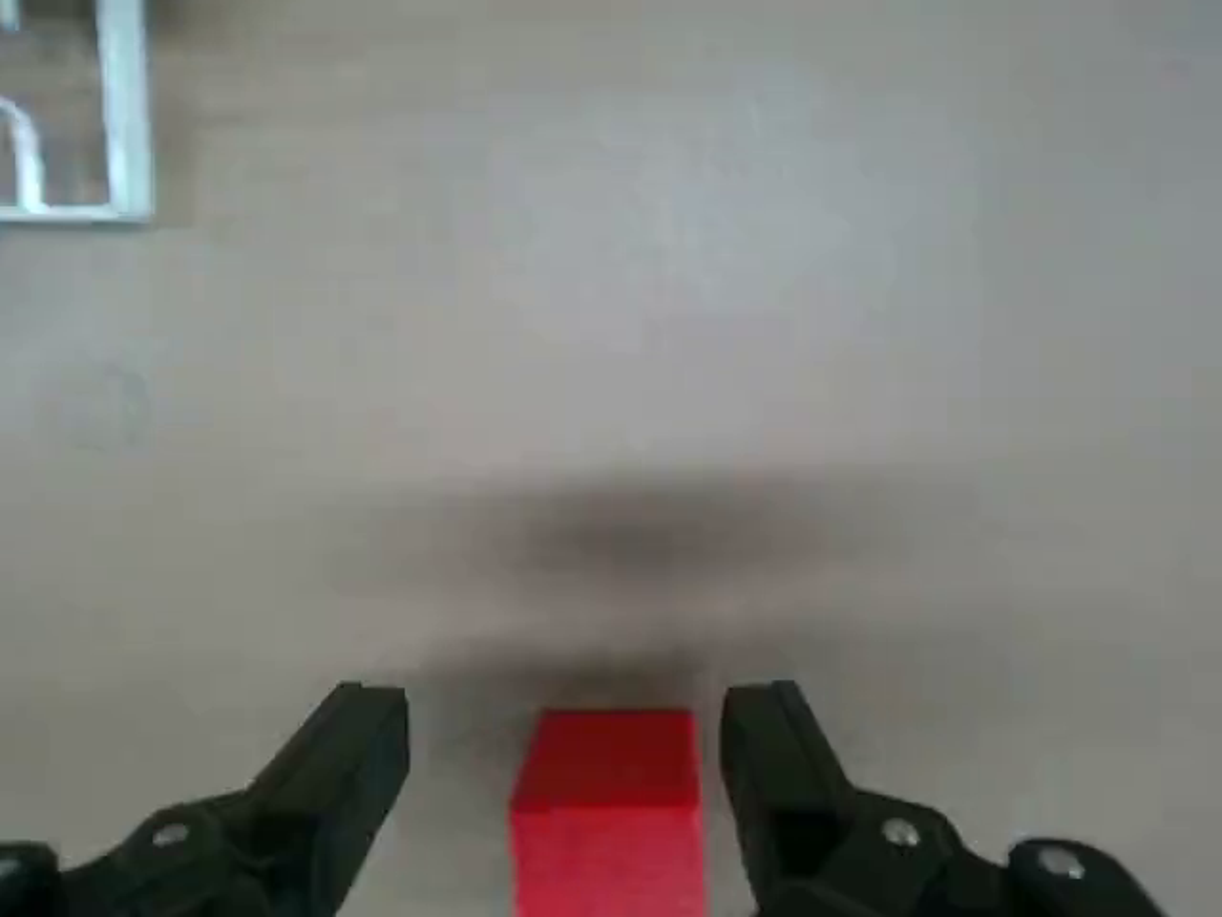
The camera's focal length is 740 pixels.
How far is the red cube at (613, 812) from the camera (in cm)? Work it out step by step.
Real span ≈ 4.6 cm
Opposite edges: (510, 812), (701, 812)
Span in pixels = 701 − 510 = 191 px
Depth = focal length × real span / span in pixels = 740 × 4.6 / 191 = 17.8 cm
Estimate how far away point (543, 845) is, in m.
0.177
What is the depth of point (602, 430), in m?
0.221
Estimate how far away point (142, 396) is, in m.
0.228
